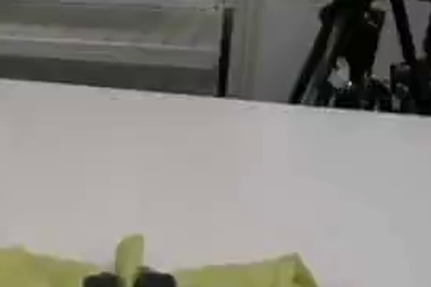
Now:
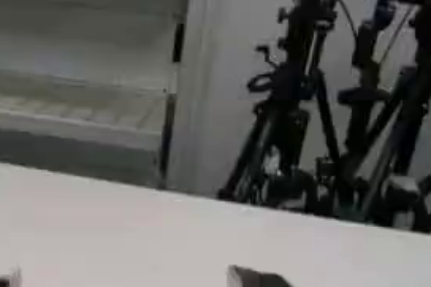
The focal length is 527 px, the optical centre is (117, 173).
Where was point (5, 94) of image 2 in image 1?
[48, 24]
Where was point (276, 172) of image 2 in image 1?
[345, 83]
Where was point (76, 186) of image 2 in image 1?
[136, 102]
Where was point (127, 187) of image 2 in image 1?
[191, 100]
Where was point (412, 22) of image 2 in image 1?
out of view
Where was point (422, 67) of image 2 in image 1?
out of view
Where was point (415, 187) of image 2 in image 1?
out of view
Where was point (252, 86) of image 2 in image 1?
out of view
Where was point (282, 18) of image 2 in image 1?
out of view
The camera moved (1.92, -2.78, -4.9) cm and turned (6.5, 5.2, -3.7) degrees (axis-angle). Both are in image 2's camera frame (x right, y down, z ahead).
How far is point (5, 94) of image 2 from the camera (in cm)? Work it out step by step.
Match in image 1: (48, 24)
Lens distortion: small
With the camera's turn undone = (48, 24) rotated by (-6.5, -5.2, 3.7) degrees = (9, 79)
Parallax in y = 79 - 94 = -15 px
Pixels from centre = 79 - 173 = -94 px
Depth = (focal length * move down - pixels from centre * move ahead) / parallax = (527 * (-2.78) - (-94) * (-4.9)) / (-15) = (-1465.06 - 460.6) / (-15) = -1925.66 / (-15) = 128.4 cm
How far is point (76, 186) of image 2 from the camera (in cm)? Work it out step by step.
Match in image 1: (136, 102)
Lens distortion: small
With the camera's turn undone = (136, 102) rotated by (-6.5, -5.2, 3.7) degrees = (91, 162)
Parallax in y = 162 - 186 = -24 px
Pixels from centre = 162 - 173 = -11 px
Depth = (focal length * move down - pixels from centre * move ahead) / parallax = (527 * (-2.78) - (-11) * (-4.9)) / (-24) = (-1465.06 - 53.9) / (-24) = -1518.96 / (-24) = 63.3 cm
